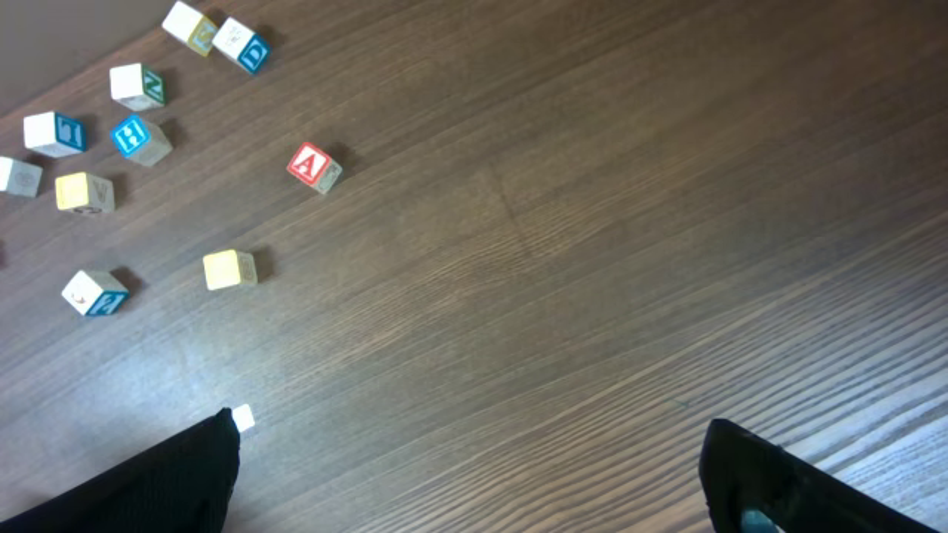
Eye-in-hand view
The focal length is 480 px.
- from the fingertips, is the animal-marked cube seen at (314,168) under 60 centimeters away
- Yes
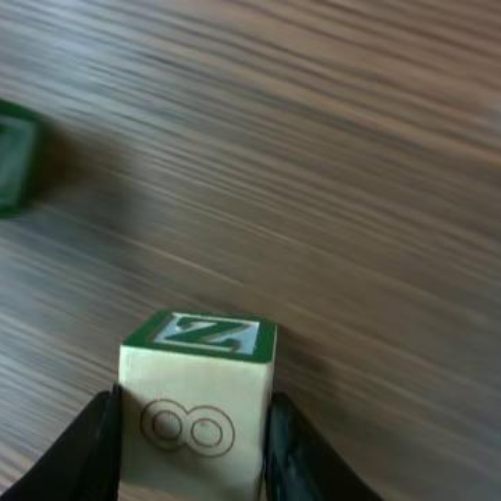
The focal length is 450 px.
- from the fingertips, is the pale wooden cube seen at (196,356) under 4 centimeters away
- Yes
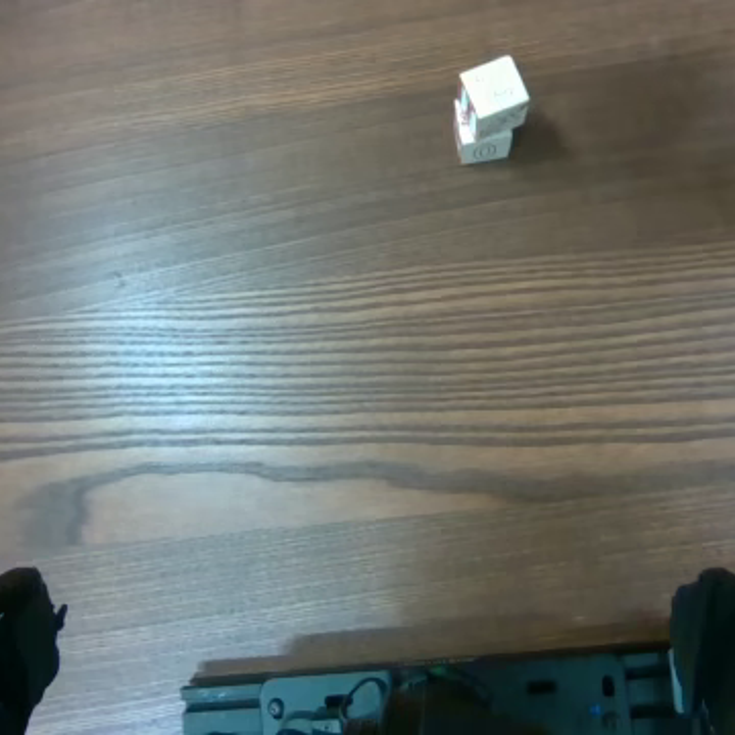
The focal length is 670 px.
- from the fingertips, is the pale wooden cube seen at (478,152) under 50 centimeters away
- Yes
